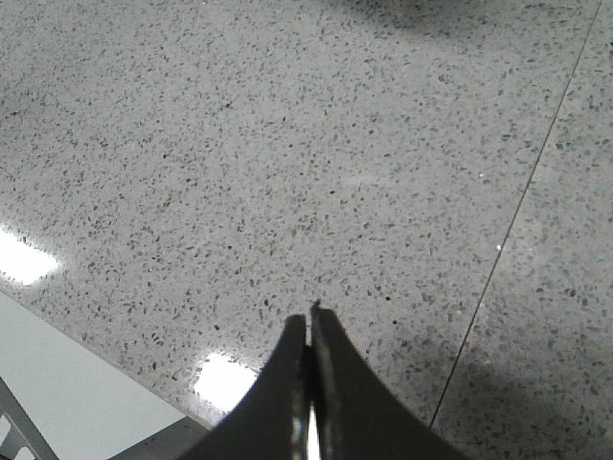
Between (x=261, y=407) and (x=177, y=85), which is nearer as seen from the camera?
(x=261, y=407)

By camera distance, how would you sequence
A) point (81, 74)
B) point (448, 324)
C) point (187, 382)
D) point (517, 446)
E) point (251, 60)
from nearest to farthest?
point (517, 446) → point (448, 324) → point (187, 382) → point (251, 60) → point (81, 74)

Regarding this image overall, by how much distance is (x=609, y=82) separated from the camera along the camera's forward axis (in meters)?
0.218

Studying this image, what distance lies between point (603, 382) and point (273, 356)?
0.479 feet

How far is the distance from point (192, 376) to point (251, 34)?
0.660ft

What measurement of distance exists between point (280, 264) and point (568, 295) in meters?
0.123

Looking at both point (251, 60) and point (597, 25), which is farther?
point (251, 60)

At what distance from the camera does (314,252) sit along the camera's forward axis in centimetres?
22.5

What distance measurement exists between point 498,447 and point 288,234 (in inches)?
4.87

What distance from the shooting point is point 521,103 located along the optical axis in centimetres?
22.6

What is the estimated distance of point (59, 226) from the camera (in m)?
0.275

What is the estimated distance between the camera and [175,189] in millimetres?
262

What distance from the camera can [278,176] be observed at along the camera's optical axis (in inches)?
9.73

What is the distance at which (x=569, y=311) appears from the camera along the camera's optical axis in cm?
18.6

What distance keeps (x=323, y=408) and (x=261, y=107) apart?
0.212 metres

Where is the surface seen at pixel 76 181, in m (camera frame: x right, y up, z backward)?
(-0.136, 0.022, -0.285)

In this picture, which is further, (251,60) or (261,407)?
(251,60)

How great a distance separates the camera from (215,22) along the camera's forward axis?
306mm

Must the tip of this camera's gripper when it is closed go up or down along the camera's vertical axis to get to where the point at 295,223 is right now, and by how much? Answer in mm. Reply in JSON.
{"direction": "up", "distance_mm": 30}

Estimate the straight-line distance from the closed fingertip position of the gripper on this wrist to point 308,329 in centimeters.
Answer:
7.3

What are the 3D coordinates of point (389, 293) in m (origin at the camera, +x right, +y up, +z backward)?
(0.038, -0.033, -0.208)

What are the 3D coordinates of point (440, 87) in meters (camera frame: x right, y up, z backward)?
(0.070, 0.067, -0.242)

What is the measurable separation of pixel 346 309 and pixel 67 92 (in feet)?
0.794

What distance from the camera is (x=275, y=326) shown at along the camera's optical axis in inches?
8.50

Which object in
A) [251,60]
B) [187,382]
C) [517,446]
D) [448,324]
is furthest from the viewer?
[251,60]

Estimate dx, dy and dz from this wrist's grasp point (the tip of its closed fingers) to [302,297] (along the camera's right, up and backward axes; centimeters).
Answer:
(-0.4, -0.4, -10.1)

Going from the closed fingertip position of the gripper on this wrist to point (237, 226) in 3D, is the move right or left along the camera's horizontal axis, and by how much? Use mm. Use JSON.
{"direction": "left", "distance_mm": 37}
